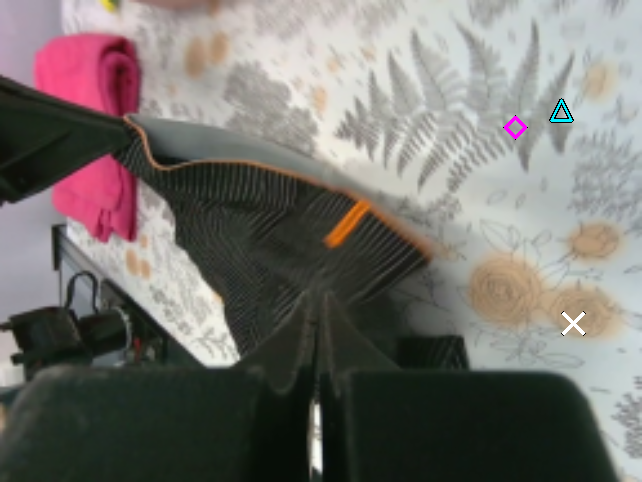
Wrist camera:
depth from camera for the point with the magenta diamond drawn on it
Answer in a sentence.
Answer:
Seen from the camera, the point with the magenta diamond drawn on it lies at a depth of 22.6 centimeters.
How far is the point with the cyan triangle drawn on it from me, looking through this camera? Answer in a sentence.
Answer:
The estimated depth of the point with the cyan triangle drawn on it from the camera is 21.0 centimeters.
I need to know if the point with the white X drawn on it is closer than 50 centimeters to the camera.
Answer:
yes
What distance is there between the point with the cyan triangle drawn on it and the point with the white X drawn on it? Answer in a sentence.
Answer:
In the real scene, the point with the cyan triangle drawn on it and the point with the white X drawn on it are separated by 11.5 centimeters, point to point.
